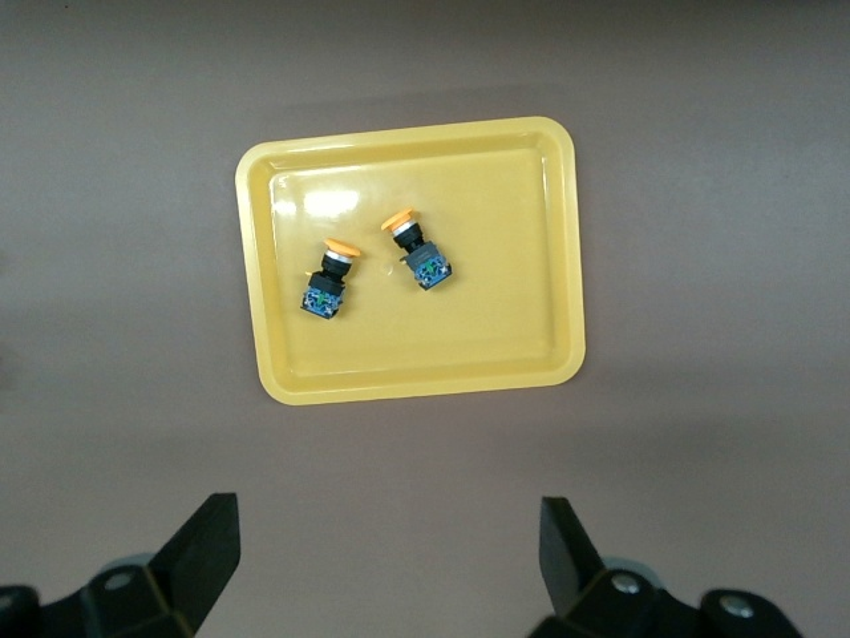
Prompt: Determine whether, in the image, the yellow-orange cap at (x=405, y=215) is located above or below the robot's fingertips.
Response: above

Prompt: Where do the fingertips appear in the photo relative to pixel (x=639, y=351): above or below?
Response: below

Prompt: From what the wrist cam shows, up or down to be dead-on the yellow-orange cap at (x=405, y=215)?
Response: up

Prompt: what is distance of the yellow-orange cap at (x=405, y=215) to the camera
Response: ~506mm

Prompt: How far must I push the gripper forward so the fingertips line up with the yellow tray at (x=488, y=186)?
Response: ~386mm

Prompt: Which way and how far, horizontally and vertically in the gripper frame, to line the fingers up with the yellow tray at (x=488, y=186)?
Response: 76mm to the right, 154mm up

